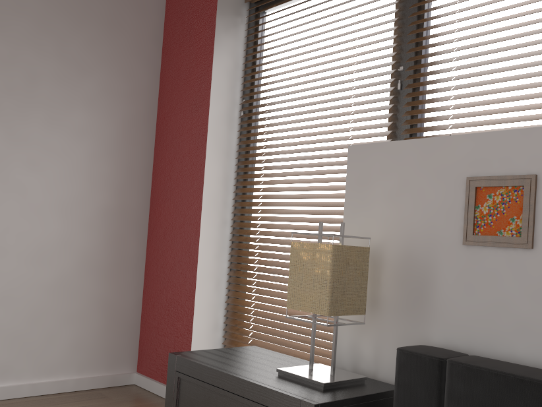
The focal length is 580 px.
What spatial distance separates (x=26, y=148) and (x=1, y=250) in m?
0.51

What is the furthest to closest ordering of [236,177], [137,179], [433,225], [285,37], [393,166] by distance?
[137,179] > [236,177] > [285,37] > [393,166] > [433,225]

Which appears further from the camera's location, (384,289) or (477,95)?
(477,95)

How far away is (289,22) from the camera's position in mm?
2799

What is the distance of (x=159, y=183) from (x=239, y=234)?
60cm

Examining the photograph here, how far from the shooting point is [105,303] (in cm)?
308

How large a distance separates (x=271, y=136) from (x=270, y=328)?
94 centimetres

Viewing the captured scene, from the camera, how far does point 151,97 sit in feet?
10.7

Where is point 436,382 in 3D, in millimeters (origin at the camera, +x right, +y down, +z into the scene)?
(439, 473, 1551)

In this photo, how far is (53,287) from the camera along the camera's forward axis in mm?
2884

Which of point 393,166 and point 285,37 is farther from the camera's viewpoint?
point 285,37

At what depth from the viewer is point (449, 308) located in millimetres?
1751

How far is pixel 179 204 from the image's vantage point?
3.05 metres

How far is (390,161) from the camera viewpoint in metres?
1.96

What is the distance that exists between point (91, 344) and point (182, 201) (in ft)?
2.93

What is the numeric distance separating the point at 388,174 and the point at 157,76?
1.80 m

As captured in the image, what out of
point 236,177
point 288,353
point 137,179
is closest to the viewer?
point 288,353

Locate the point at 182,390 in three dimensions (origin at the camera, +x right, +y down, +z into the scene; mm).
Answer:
(-301, 634, 1962)

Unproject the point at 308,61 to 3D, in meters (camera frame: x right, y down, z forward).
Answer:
(0.17, -0.67, 2.78)

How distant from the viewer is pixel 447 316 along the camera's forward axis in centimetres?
175

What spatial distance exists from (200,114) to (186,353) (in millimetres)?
1365

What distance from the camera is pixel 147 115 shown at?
3255mm

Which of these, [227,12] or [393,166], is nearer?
[393,166]
